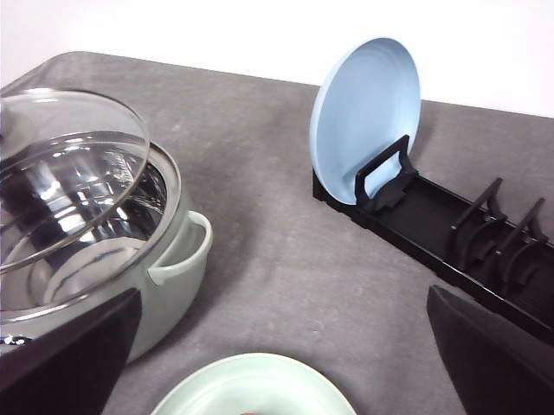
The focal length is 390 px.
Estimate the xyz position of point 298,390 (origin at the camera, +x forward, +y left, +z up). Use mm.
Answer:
(364, -13, -171)

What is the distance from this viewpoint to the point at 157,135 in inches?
26.54

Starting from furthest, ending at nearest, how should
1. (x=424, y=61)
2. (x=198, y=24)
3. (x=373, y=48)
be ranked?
(x=198, y=24)
(x=424, y=61)
(x=373, y=48)

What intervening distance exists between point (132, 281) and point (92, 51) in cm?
79.6

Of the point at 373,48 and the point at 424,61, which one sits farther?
the point at 424,61

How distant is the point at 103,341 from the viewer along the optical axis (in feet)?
0.308

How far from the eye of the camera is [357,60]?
444 millimetres

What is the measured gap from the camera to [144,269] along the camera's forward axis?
33.3cm

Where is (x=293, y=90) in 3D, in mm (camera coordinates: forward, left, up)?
(751, -16, 223)

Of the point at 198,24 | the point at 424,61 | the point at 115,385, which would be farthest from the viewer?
the point at 198,24

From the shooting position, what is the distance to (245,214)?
534 millimetres

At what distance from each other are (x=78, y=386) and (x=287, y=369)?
31.3 centimetres

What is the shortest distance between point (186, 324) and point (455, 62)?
570 millimetres

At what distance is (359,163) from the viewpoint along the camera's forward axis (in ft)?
1.678

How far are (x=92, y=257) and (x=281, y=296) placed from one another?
232 millimetres

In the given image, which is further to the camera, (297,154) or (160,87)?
(160,87)

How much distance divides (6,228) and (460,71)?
68.0 centimetres

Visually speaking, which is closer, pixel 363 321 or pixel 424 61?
pixel 363 321

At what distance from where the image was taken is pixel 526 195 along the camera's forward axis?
52.8cm

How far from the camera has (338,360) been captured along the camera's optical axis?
0.391 metres

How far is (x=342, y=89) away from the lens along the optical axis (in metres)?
0.446

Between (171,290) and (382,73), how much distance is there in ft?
1.160

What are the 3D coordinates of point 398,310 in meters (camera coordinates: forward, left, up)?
(0.423, -0.123, -0.113)
